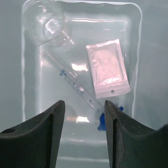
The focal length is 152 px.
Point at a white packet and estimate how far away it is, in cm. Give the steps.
Location: (107, 70)
Endpoints: (102, 42), (113, 96)
Apparent span = sqrt((113 - 102)**2 + (96 - 42)**2) = 55 px
Real span ~ 9.8 cm
Distance = focal length * real span / apparent span = 152 * 9.8 / 55 = 27.1 cm
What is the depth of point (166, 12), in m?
0.157
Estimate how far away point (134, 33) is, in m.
0.250
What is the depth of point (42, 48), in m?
0.270
